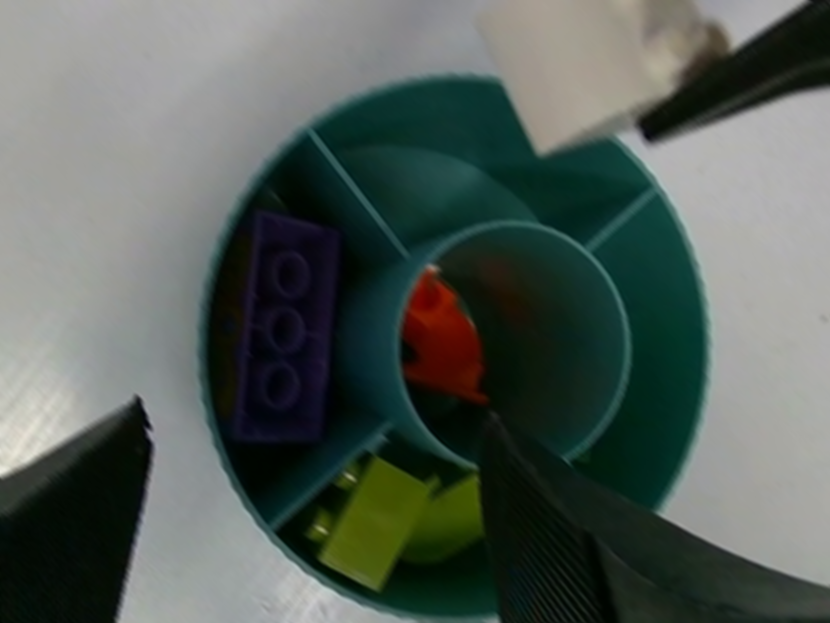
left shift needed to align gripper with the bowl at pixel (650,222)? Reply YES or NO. NO
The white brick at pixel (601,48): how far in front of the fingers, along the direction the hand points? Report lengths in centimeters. 5.9
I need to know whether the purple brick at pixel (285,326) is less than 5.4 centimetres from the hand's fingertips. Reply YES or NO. NO
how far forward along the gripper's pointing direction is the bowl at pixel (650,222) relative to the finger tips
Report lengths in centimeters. 9.8
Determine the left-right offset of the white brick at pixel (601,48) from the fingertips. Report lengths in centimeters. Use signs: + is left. -5.5
